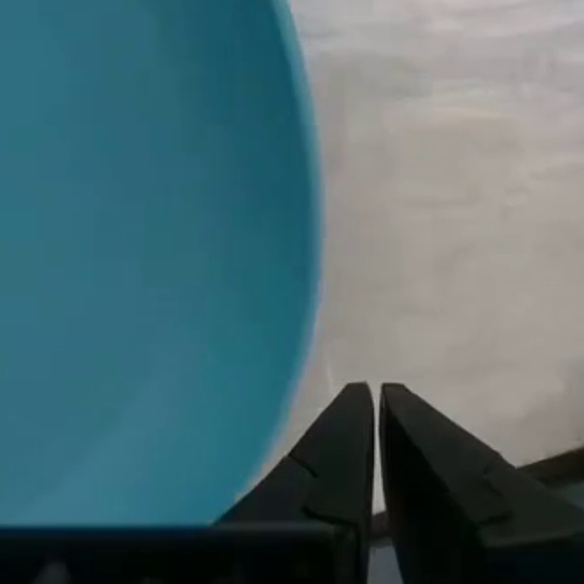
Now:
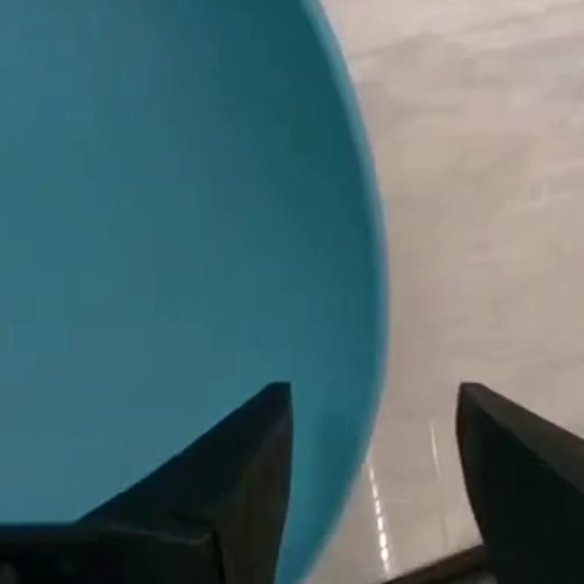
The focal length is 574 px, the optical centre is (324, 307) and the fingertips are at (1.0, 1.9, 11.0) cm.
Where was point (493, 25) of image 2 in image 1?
[484, 12]
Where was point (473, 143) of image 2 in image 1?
[456, 129]
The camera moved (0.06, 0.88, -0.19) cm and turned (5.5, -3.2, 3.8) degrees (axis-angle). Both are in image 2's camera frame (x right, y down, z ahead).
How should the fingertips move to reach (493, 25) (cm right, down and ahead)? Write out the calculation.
Match in image 1: (484, 12)
Lens distortion: small
With the camera's turn undone = (484, 12) rotated by (-5.5, 3.2, -3.8) degrees = (493, 64)
Parallax in y = 64 - 25 = 39 px
Pixels from centre = 64 - 307 = -243 px
Depth = (focal length * move down - pixels from centre * move ahead) / parallax = (574 * 0.88 - (-243) * (-0.19)) / 39 = (505.12 - 46.17) / 39 = 458.95 / 39 = 11.8 cm
Right of the camera = (x - centre x) * depth / focal length = (493 - 324) * 11.8 / 574 = 3.5 cm
Down from the camera = (y - centre y) * depth / focal length = (25 - 307) * 11.8 / 574 = -5.8 cm
From the fingertips = (right, down, depth) - fingertips = (3.5, -5.8, 11.8) - (1.0, 1.9, 11.0) = (2.5, -7.7, 0.8) cm
Between the fingers? no
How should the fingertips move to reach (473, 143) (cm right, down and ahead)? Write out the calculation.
Match in image 1: (456, 129)
Lens distortion: small
With the camera's turn undone = (456, 129) rotated by (-5.5, 3.2, -3.8) degrees = (476, 177)
Parallax in y = 177 - 143 = 34 px
Pixels from centre = 177 - 307 = -130 px
Depth = (focal length * move down - pixels from centre * move ahead) / parallax = (574 * 0.88 - (-130) * (-0.19)) / 34 = (505.12 - 24.7) / 34 = 480.42 / 34 = 14.1 cm
Right of the camera = (x - centre x) * depth / focal length = (473 - 324) * 14.1 / 574 = 3.7 cm
Down from the camera = (y - centre y) * depth / focal length = (143 - 307) * 14.1 / 574 = -4.0 cm
From the fingertips = (right, down, depth) - fingertips = (3.7, -4.0, 14.1) - (1.0, 1.9, 11.0) = (2.7, -5.9, 3.1) cm
Between the fingers? no
